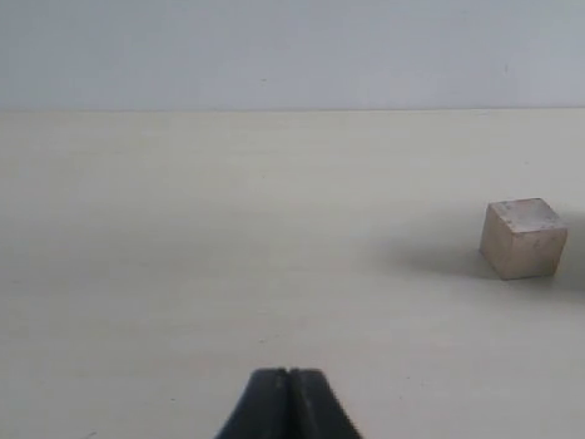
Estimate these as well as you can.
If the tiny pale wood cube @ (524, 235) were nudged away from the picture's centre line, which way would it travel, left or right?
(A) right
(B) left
A
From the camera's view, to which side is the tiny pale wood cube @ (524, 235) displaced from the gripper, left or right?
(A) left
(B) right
B
